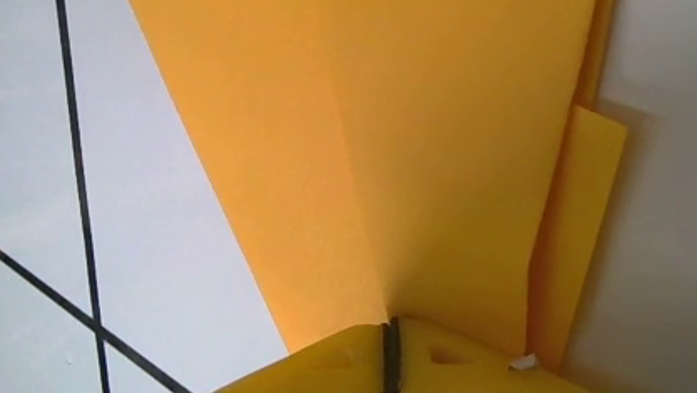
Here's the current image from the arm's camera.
Question: Give me the in-plane correction for aiming the gripper at the paper at pixel (415, 12). A rough figure will do. Use a full sentence.
Answer: The planar move that aligns the end effector with the paper at pixel (415, 12) is 0 cm right and 5 cm up.

